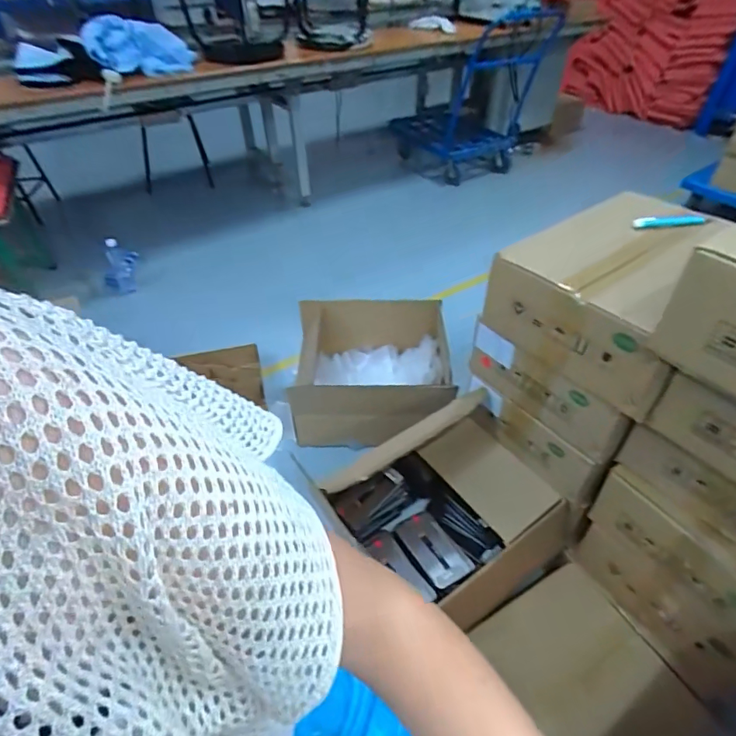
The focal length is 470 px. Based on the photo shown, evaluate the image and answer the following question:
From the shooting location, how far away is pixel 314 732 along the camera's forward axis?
35.1cm

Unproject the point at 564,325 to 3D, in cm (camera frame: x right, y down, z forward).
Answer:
(30.2, -6.5, 72.2)

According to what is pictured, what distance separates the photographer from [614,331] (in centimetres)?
65.9

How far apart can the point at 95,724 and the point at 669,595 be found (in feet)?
3.009

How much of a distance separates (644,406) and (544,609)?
46.2cm

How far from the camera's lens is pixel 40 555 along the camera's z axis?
0.130 m

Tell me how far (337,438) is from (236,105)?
4.929 ft

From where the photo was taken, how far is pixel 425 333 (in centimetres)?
139.7

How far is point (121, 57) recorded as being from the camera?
1434 millimetres

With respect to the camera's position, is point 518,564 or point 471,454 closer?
point 518,564

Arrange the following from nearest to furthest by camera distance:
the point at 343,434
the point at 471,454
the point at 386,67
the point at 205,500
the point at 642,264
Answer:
the point at 205,500
the point at 642,264
the point at 471,454
the point at 343,434
the point at 386,67

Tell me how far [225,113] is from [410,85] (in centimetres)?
105.4

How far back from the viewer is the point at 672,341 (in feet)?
1.901

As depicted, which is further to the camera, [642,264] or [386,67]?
[386,67]

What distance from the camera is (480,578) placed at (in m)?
0.812

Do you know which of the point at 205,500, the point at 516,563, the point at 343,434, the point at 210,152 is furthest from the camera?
the point at 210,152

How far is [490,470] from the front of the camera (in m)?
1.038

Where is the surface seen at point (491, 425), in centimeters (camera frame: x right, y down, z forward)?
(26.5, 12.4, 100.0)

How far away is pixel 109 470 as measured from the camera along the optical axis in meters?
0.133

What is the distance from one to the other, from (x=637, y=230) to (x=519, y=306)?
251mm

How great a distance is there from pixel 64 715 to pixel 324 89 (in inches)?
99.36

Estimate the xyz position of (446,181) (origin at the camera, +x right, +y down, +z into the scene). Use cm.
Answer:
(43.7, -104.5, 261.8)
